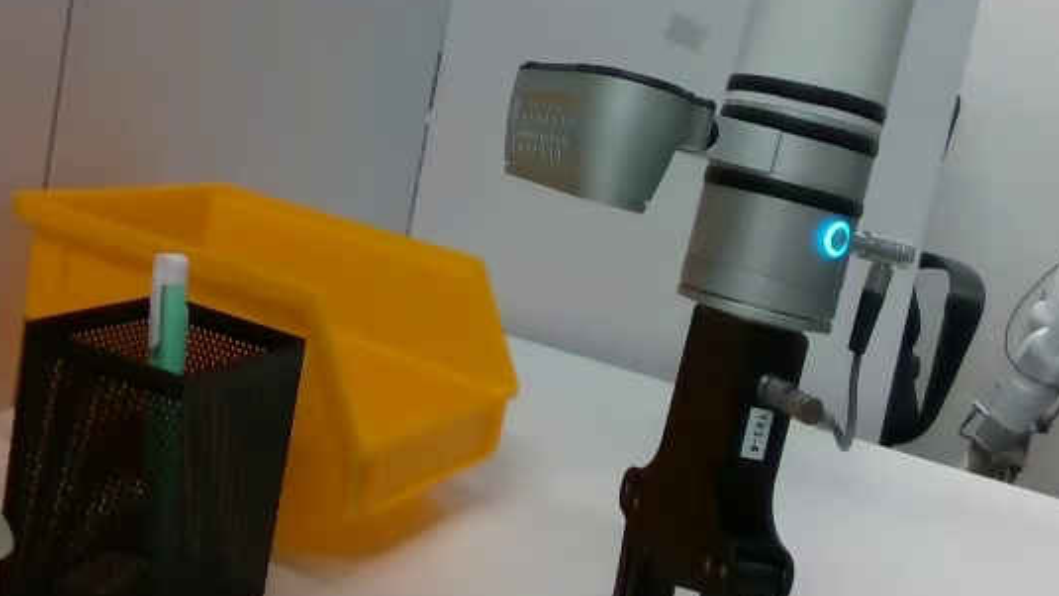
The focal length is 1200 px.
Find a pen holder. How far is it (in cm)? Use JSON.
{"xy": [143, 482], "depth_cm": 41.3}
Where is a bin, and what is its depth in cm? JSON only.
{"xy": [408, 385], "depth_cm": 63.0}
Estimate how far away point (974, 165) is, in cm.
248.6
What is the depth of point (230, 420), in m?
0.433
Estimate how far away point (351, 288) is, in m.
0.650
